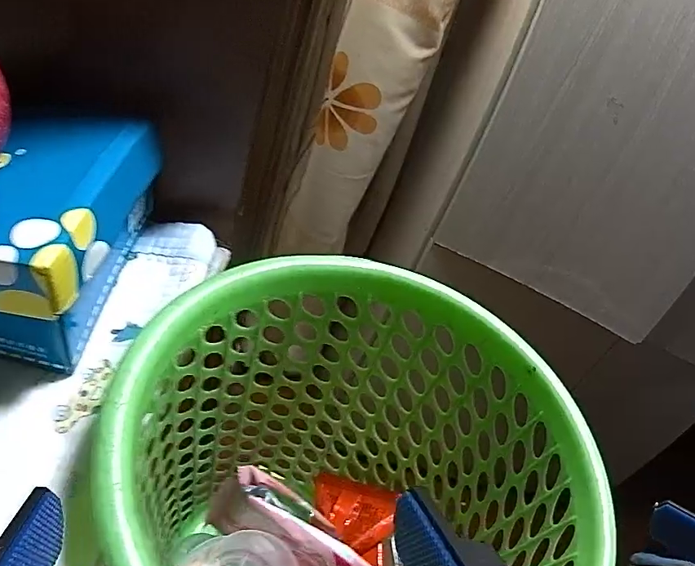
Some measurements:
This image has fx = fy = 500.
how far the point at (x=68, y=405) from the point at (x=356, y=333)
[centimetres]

About 18.7 centimetres.

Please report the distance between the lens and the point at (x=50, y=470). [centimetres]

About 19.5 centimetres.

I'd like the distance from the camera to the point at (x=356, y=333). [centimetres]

About 33.4 centimetres.

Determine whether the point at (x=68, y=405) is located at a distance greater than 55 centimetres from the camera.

No.

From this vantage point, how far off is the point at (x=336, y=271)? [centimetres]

About 30.2 centimetres.

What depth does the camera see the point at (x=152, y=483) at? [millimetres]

About 235 millimetres.

